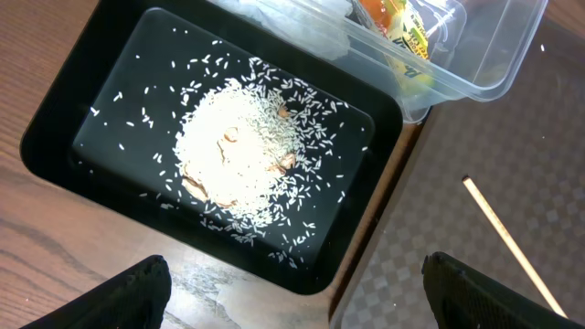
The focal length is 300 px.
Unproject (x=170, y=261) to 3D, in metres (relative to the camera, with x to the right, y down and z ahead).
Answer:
(-0.115, 0.090, 0.275)

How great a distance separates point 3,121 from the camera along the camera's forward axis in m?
0.263

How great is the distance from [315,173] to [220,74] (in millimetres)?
131

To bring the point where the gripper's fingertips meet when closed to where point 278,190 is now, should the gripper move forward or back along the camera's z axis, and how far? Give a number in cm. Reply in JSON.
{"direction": "forward", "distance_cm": 18.9}

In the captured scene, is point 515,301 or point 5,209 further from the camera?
point 5,209

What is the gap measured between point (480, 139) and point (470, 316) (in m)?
0.286

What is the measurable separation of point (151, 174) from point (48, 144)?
0.272ft

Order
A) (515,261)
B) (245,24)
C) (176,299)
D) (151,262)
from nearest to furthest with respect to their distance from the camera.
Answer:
1. (151,262)
2. (245,24)
3. (176,299)
4. (515,261)

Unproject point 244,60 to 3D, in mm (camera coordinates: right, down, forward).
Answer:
(-48, -100, 285)

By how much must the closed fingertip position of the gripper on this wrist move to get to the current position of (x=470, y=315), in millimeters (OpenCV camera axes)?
(45, 4, -22)

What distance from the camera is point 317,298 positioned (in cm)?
28.8

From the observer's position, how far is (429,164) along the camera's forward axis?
30.1cm

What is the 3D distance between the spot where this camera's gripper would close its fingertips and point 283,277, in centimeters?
18.8

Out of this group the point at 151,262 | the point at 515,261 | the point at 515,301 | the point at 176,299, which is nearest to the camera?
the point at 515,301

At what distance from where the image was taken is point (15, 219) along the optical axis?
262mm

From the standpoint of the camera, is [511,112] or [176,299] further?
[511,112]

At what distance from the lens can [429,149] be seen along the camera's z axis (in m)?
0.301

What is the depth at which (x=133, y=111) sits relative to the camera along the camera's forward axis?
27.2cm

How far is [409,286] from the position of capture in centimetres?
29.4

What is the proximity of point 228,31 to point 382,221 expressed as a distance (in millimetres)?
233

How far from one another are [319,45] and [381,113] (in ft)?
0.283

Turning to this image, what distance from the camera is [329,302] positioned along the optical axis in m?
0.289

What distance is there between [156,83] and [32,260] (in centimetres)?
19.4

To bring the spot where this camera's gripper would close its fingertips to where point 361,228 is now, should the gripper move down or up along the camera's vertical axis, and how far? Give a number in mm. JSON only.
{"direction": "down", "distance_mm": 28}

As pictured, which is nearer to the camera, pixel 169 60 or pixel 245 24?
pixel 245 24

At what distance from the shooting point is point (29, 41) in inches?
10.51

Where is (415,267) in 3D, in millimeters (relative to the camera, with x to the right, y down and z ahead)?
(121, 102, 296)
